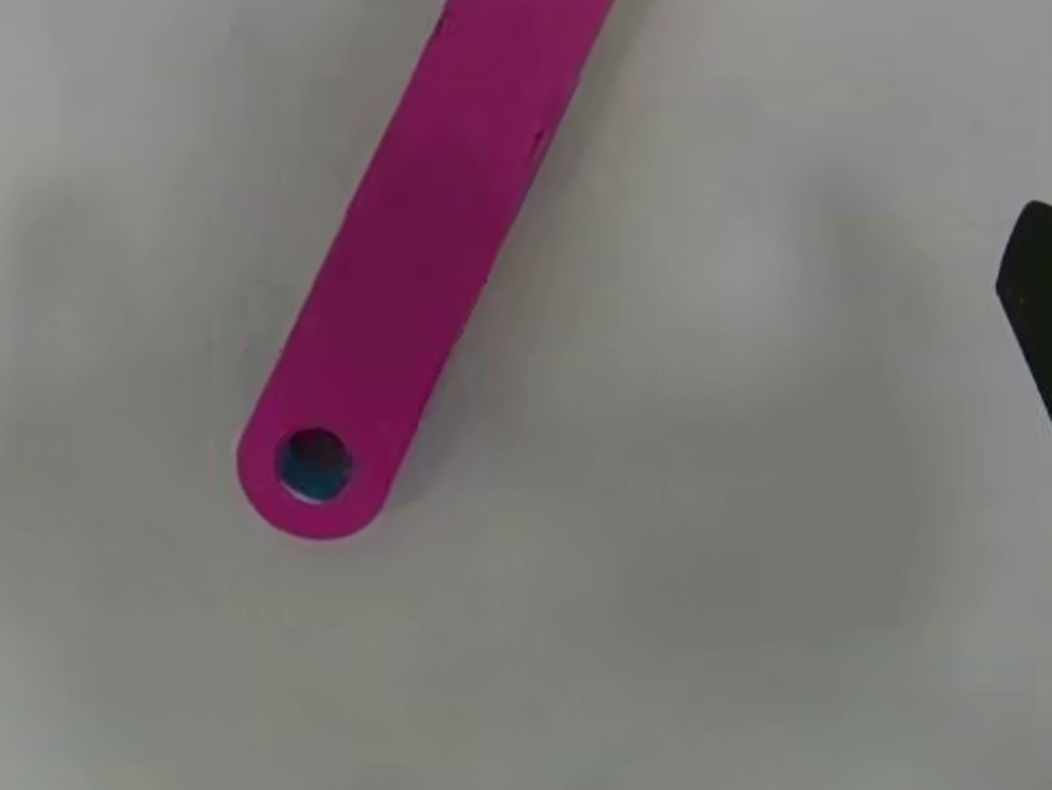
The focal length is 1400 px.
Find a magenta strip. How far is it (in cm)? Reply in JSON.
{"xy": [486, 95], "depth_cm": 18.0}
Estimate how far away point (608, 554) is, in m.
0.183
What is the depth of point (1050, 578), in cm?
18.3
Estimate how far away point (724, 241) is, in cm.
19.2
